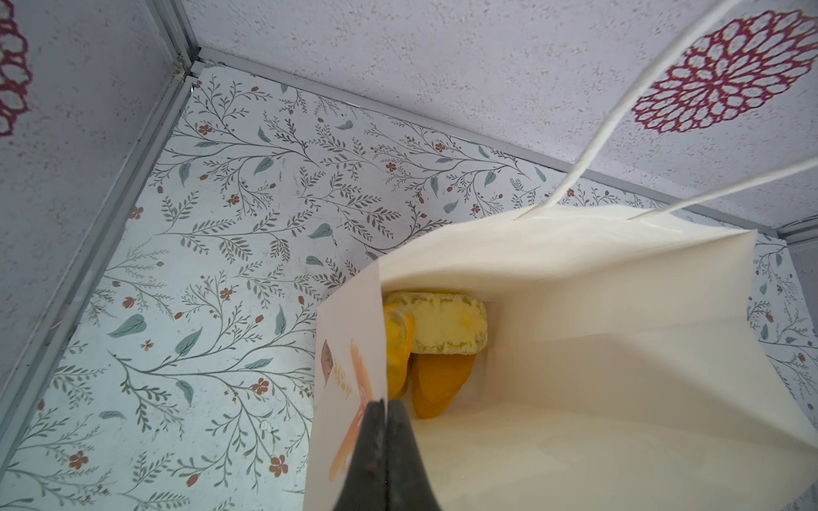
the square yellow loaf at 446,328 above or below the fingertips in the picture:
Above
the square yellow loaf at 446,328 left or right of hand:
Right
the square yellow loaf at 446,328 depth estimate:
9.4 in
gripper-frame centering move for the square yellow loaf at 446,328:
2.1 in right, then 2.9 in down
